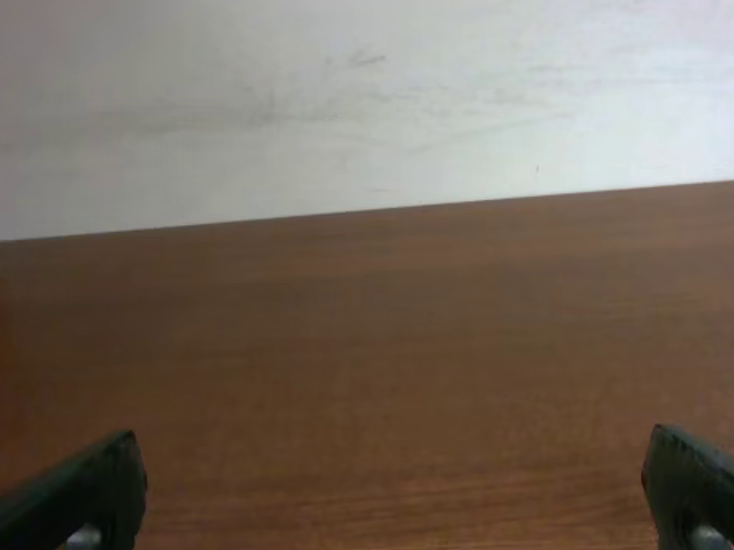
What depth does the camera see the pale wall at (397, 80) at? Round it. Spell it out. Answer: twenty-two inches
Please report the distance between the lens and point (111, 397). Round it. Spell it out. Answer: sixteen inches
How far does the camera sit from point (194, 466)? Round it. Spell it out. Answer: thirteen inches
If I'm looking through this camera, how far away is point (5, 18)? Round it. Spell it out. Answer: twenty-two inches
